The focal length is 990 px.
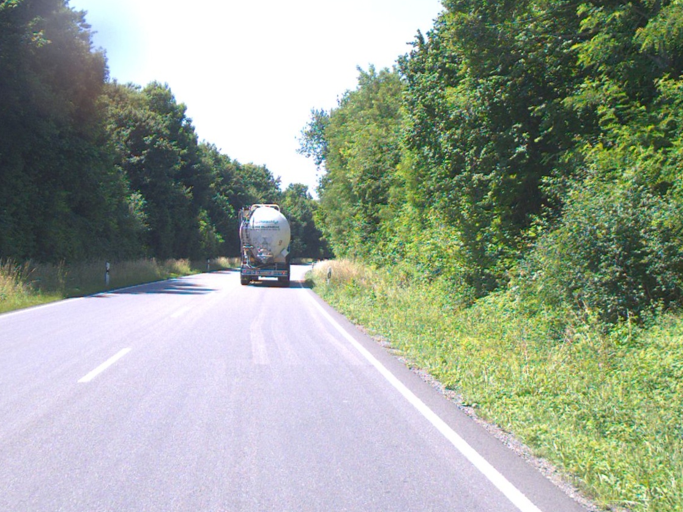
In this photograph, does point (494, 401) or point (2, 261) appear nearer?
point (494, 401)

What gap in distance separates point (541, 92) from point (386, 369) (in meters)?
13.8

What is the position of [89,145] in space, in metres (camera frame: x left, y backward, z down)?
(12.38, -47.82, -5.20)

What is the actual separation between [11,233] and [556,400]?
34884 millimetres

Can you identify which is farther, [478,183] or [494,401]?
[478,183]

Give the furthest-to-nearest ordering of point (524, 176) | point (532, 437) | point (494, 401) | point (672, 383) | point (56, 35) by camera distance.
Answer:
point (56, 35), point (524, 176), point (672, 383), point (494, 401), point (532, 437)

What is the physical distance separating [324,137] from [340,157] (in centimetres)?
410

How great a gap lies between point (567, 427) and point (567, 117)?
48.2 feet

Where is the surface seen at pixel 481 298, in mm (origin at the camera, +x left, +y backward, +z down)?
(-3618, -25922, 1051)

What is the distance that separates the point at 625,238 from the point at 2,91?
94.3 ft

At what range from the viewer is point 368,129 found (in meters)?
65.2

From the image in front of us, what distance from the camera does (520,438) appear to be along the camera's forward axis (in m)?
8.97

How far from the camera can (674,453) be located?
7.73 metres

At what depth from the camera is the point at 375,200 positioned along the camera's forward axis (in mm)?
53290

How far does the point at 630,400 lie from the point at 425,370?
3809mm

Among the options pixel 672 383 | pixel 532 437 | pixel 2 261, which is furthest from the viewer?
pixel 2 261

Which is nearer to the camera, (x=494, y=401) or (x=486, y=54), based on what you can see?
(x=494, y=401)

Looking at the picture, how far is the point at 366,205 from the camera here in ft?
207

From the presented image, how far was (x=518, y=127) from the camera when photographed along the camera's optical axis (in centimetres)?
2499

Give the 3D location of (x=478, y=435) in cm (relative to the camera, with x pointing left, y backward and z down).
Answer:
(-117, -855, 147)

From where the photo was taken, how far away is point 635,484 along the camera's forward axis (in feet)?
22.8

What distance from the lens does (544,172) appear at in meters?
25.6

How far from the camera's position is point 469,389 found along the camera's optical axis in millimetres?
12375
